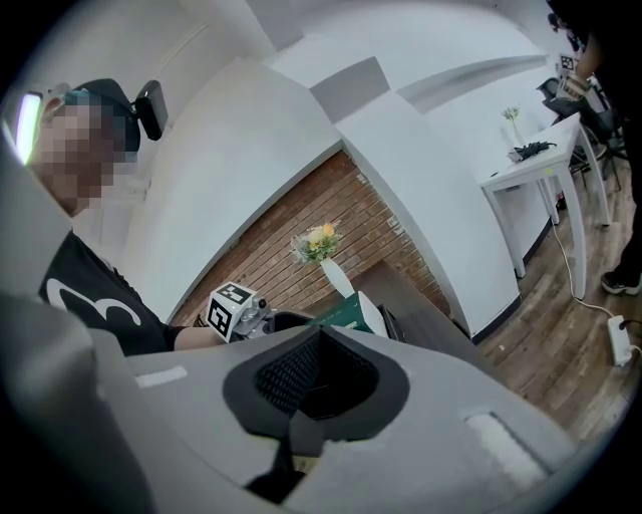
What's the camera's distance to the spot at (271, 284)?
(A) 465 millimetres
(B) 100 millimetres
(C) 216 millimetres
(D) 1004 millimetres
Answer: (D) 1004 millimetres
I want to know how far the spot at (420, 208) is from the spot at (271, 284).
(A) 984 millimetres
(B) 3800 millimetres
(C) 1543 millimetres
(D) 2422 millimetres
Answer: (A) 984 millimetres
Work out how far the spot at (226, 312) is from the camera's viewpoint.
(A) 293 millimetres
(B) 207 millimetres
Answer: (B) 207 millimetres
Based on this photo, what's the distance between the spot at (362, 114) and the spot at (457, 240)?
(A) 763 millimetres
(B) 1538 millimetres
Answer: (A) 763 millimetres
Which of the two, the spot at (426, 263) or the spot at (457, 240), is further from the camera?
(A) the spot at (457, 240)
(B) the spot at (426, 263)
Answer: (B) the spot at (426, 263)
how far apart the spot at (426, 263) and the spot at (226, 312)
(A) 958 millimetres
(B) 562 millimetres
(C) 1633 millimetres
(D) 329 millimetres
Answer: (A) 958 millimetres
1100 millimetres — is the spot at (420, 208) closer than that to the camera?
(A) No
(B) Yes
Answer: (B) Yes
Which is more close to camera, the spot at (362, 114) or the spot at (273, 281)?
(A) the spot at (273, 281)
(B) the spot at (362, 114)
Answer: (B) the spot at (362, 114)
